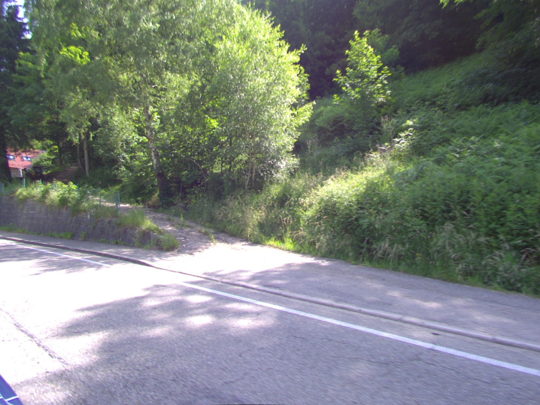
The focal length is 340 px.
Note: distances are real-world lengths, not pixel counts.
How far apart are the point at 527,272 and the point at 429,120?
11.7 m

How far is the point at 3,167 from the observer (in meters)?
33.3

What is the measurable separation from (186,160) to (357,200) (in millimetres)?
11106

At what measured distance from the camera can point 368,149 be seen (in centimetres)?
1711

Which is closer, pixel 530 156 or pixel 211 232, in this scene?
pixel 530 156

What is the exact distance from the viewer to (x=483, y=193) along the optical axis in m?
7.69

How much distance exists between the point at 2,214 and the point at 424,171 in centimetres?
2747

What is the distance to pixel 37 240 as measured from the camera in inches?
588

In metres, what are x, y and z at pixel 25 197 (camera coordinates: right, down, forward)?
(-15.73, -0.32, 20.81)

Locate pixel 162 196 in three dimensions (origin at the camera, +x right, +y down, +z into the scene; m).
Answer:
(-5.83, -0.32, 18.00)

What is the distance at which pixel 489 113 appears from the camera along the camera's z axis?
13144mm

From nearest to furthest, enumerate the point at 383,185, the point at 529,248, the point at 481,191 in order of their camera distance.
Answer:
the point at 529,248 → the point at 481,191 → the point at 383,185

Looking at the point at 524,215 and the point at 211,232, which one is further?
the point at 211,232

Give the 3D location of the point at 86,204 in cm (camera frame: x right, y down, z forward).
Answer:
(-837, 7, 1487)

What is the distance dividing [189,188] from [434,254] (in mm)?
13761

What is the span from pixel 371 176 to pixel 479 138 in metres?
4.13

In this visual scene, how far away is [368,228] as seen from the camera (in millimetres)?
8814

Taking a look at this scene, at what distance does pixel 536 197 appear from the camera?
20.8 feet

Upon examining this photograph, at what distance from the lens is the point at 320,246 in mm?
9491

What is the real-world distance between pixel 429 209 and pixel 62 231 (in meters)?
16.0

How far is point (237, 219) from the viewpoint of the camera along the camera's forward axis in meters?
13.5

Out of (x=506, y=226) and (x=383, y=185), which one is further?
(x=383, y=185)

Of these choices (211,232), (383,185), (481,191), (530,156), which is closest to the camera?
(481,191)
